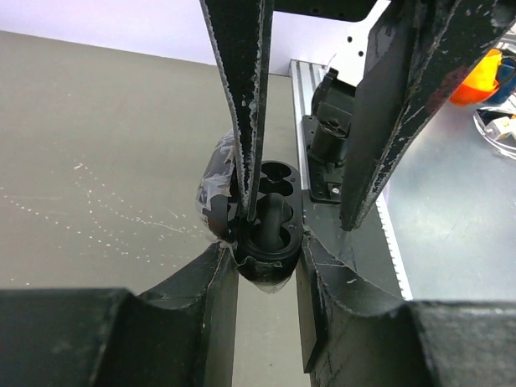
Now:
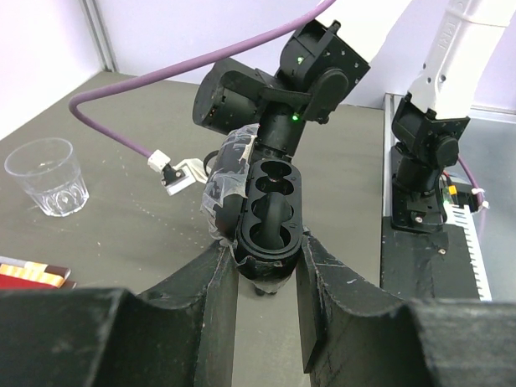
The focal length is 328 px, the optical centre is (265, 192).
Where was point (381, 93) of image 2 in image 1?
[287, 59]
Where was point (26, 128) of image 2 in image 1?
out of view
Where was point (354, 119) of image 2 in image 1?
hidden
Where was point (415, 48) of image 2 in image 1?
hidden
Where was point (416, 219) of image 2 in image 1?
[333, 190]
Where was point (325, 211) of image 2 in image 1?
hidden
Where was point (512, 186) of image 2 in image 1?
[408, 152]
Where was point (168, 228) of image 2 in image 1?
[60, 225]
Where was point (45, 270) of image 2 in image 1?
out of view
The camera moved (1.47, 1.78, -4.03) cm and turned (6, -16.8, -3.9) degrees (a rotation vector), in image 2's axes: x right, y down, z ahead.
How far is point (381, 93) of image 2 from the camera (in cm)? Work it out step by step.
In image 1: (287, 59)
Lens distortion: small
Without the rotation = (287, 59) rotated by (-6, 16.8, 3.9) degrees = (394, 95)
Parallax in x = 394 - 381 = 13 px
Pixels from centre = 394 - 265 = 129 px
Depth = (focal length × move right - pixels from centre × move ahead) / parallax = (328 × 1.47 - 129 × (-4.03)) / 13 = (482.16 - (-519.87)) / 13 = 1002.03 / 13 = 77.1 cm
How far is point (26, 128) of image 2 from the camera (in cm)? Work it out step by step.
In image 1: out of view, so can't triangulate
Depth ≈ 64.7 cm
